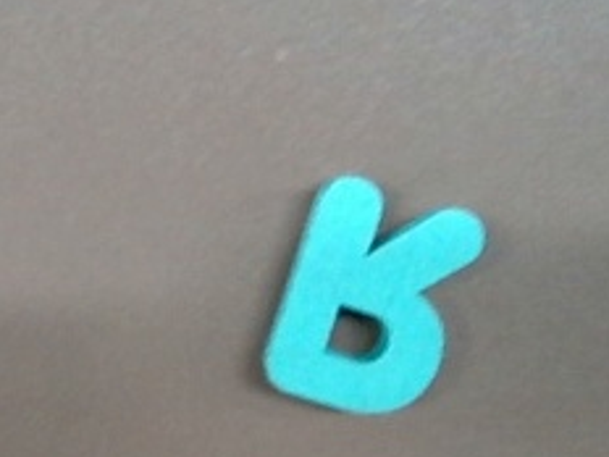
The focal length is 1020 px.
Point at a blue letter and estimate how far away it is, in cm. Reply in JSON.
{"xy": [339, 277], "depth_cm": 15.2}
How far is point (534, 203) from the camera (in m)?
0.16
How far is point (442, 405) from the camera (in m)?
0.16
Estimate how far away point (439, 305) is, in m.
0.16
